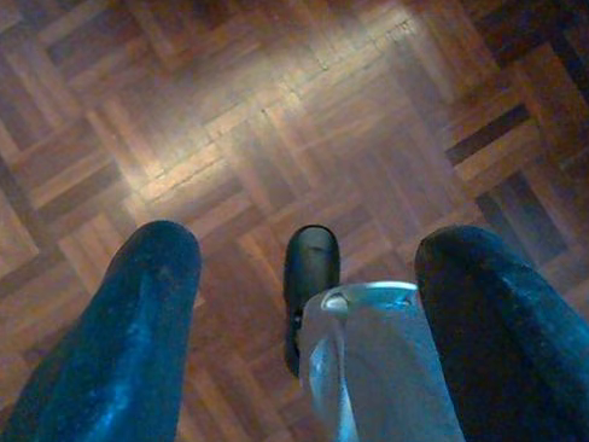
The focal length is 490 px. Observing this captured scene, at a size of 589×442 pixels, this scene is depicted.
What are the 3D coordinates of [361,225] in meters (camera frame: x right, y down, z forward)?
(0.089, 0.006, 0.662)

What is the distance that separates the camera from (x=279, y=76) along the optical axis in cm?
65.2

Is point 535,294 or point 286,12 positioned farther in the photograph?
point 286,12

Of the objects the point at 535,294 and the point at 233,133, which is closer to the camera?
the point at 535,294

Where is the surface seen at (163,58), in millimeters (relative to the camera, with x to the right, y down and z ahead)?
(-178, -219, 646)

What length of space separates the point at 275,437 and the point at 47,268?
1.272ft

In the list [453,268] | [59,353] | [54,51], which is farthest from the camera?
[54,51]

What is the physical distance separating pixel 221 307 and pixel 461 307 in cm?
58.9

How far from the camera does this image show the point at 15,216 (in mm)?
639

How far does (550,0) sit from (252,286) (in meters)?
0.561

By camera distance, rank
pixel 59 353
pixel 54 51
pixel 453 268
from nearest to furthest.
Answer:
pixel 59 353
pixel 453 268
pixel 54 51

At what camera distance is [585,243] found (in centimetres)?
67.2

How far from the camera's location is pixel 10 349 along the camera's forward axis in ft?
2.103

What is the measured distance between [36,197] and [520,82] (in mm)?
676

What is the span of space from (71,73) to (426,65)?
48.1cm

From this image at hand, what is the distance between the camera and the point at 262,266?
2.146 feet

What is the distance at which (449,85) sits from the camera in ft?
2.169

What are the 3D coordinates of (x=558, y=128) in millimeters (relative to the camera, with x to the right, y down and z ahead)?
(357, -125, 670)

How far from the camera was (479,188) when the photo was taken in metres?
0.667

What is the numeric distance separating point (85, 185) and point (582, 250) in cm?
68.2

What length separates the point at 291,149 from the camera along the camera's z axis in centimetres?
65.4

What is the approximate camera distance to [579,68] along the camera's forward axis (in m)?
0.671
